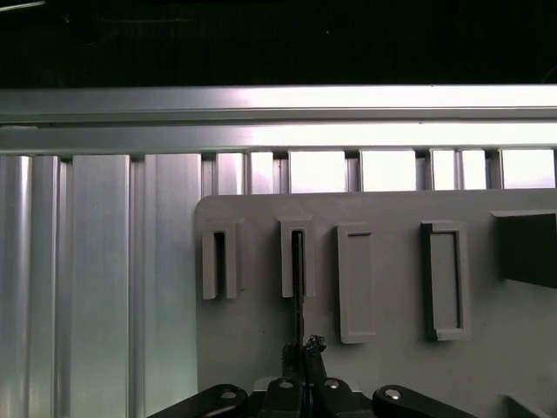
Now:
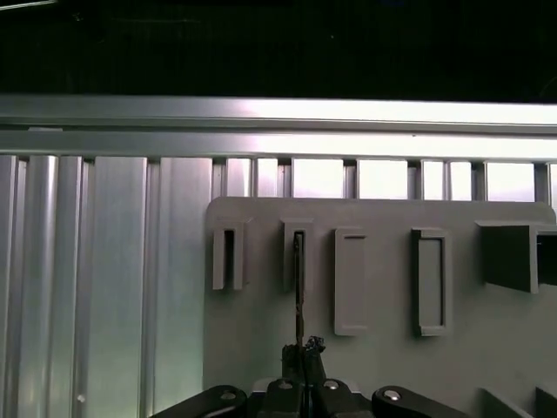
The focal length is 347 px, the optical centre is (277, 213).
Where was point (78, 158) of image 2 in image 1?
[54, 157]
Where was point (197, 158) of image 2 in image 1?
[184, 154]
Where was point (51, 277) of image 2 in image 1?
[28, 288]
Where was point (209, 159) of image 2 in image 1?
[197, 155]
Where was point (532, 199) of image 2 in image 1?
[553, 186]
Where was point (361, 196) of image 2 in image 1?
[365, 189]
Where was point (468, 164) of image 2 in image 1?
[482, 152]
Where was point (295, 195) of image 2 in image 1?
[293, 191]
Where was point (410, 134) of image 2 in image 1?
[417, 121]
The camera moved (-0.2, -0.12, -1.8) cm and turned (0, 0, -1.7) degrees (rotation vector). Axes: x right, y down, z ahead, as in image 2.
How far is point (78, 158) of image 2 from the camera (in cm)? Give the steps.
In image 1: (54, 157)
Lens distortion: small
With the camera's turn undone = (54, 157) rotated by (0, 0, 1.7) degrees = (56, 150)
Shift in x = 56 - 78 = -22 px
Pixels from centre = 56 - 277 = -221 px
Depth = (focal length * move right - pixels from centre * move ahead) / shift = (347 * (-0.2) - (-221) * (-1.8)) / (-22) = (-69.4 - 397.8) / (-22) = -467.2 / (-22) = 21.2 cm
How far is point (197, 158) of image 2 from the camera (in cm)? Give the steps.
In image 1: (184, 154)
Lens distortion: small
With the camera's turn undone = (184, 154) rotated by (0, 0, 1.7) degrees = (186, 151)
Shift in x = 186 - 197 = -11 px
Pixels from centre = 186 - 277 = -91 px
Depth = (focal length * move right - pixels from centre * move ahead) / shift = (347 * (-0.2) - (-91) * (-1.8)) / (-11) = (-69.4 - 163.8) / (-11) = -233.2 / (-11) = 21.2 cm
